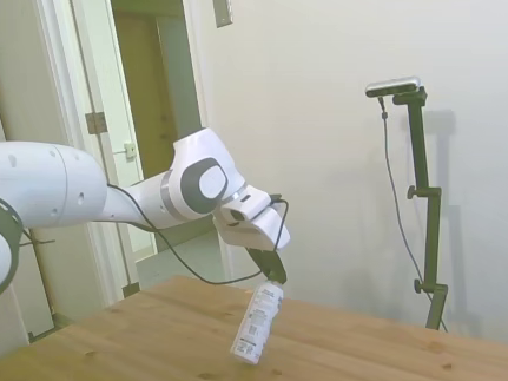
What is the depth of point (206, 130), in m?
0.828
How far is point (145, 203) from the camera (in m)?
0.795
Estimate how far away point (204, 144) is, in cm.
80.7
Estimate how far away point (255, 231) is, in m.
0.856
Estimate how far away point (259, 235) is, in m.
0.844
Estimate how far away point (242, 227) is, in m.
0.888
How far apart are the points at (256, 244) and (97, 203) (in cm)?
35.8
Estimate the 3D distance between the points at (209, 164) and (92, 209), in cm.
23.5
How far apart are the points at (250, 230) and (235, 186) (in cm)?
8.8
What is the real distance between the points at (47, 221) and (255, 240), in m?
0.393
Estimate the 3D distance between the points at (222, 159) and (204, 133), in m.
0.055
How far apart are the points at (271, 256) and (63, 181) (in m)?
0.451
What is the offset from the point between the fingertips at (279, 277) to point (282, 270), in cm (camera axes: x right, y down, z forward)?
0.3, -1.7, -2.5
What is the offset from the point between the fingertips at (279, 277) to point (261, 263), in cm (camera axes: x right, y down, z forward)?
-3.9, -3.0, -0.5
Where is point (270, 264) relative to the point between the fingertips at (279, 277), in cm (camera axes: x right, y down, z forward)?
-2.2, -3.0, -3.9
